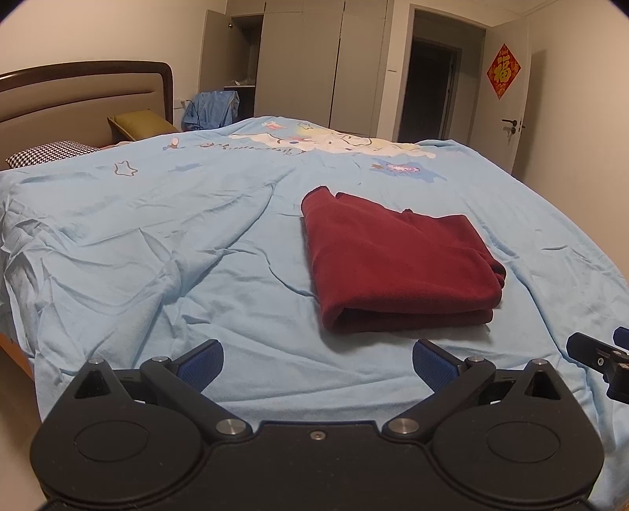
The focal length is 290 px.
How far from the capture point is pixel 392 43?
2220 millimetres

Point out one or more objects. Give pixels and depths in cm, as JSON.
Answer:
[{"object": "light blue bedspread", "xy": [157, 244], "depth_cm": 33.3}]

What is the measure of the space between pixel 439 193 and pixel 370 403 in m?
0.651

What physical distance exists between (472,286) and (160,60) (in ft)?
8.964

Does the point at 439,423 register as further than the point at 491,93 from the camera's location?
No

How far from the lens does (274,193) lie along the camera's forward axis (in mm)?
573

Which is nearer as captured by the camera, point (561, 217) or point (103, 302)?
point (103, 302)

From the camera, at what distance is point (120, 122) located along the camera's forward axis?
1.279 meters

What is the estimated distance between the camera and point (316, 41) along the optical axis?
7.554 feet

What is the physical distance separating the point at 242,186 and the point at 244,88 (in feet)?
9.597

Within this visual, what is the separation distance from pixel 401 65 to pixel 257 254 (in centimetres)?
297.4

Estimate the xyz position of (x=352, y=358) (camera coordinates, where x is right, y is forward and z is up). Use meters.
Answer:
(0.027, 0.241, -0.074)

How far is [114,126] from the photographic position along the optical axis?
1.294 meters

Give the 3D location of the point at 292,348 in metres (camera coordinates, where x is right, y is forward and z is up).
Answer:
(-0.024, 0.244, -0.066)

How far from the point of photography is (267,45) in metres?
2.376

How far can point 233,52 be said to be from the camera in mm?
2618

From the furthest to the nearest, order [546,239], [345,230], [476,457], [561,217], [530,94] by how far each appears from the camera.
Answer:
[530,94] → [561,217] → [546,239] → [345,230] → [476,457]

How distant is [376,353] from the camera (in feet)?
0.812
